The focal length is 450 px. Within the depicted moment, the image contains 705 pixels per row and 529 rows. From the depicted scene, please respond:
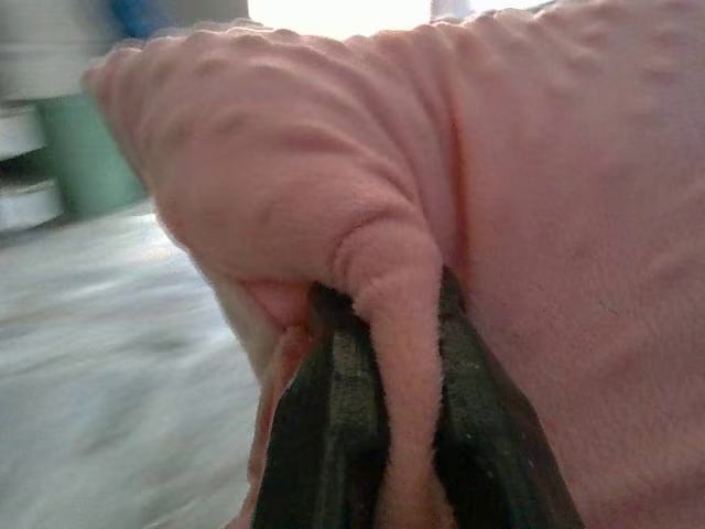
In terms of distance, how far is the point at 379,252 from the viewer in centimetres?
6.8

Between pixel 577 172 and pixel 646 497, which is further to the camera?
pixel 577 172

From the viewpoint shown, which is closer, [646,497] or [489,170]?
[646,497]

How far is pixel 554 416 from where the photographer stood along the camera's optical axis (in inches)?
3.33

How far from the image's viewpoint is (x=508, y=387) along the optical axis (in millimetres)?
62

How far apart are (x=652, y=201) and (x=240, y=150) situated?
0.10m

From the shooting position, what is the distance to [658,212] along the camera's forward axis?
0.359 feet

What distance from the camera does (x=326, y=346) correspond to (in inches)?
2.51

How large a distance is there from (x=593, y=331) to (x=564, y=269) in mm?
16

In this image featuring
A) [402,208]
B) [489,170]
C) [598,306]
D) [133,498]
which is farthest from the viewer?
[133,498]

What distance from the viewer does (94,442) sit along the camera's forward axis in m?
0.95

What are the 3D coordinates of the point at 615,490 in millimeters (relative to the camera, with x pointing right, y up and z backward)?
(45, -38, -76)

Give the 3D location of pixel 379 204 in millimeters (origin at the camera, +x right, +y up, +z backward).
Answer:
(4, 10, -74)

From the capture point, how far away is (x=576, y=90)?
0.13 m

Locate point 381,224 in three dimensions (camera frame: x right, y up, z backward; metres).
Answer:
(0.004, 0.007, -0.072)

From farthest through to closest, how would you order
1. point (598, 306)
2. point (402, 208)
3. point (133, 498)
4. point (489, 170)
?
point (133, 498) > point (489, 170) > point (598, 306) > point (402, 208)

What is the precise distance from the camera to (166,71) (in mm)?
133

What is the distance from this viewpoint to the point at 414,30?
14.1cm

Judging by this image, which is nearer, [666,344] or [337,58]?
[666,344]

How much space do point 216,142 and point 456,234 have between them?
0.06 metres

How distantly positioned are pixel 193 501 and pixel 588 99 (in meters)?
0.98

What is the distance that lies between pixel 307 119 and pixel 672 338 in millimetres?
87
